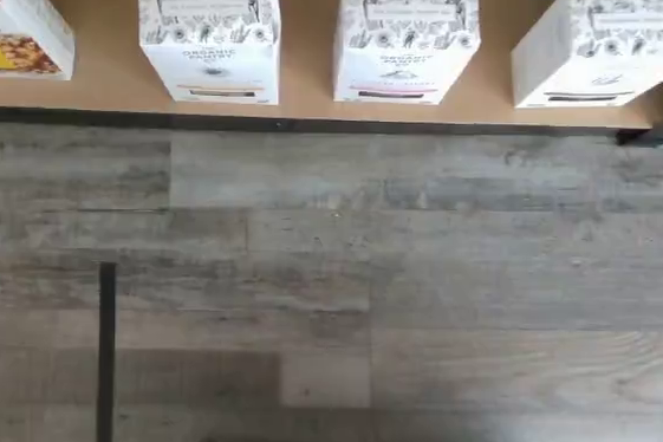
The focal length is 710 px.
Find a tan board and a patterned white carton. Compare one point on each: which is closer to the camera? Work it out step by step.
Tan board: at (115, 79), depth ~ 81.6 cm
Patterned white carton: at (209, 32), depth ~ 63.1 cm
Depths: 63.1 < 81.6
Answer: patterned white carton
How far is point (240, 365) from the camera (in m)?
0.850
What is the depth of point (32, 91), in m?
0.815
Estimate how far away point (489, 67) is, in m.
0.816
